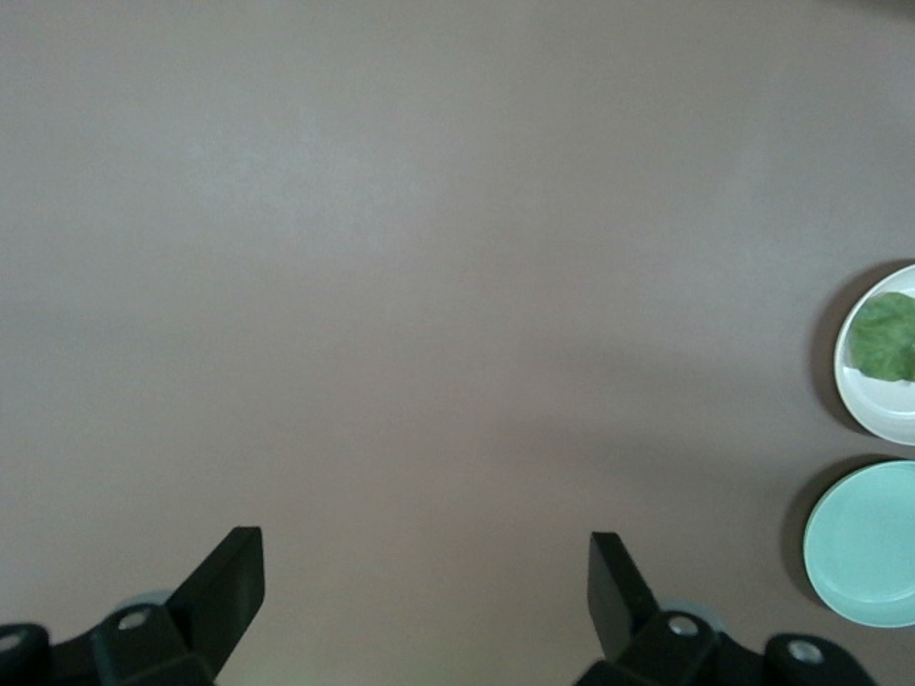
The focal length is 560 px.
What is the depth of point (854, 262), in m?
0.59
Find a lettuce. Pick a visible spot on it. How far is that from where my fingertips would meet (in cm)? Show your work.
Where the fingertips would meet: at (427, 558), depth ≈ 16.4 cm
Lettuce: at (881, 335), depth ≈ 57.9 cm
Forward = object depth - fingertip depth = 57.9 - 16.4 = 41.5 cm
Right of the fingertips ≈ 45.2 cm
Down from the fingertips ≈ -7.7 cm
Total distance = √(forward² + right² + down²) = √(41.5² + 45.2² + (-7.7)²) = 61.8 cm
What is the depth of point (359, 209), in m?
0.59
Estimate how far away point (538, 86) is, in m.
0.57
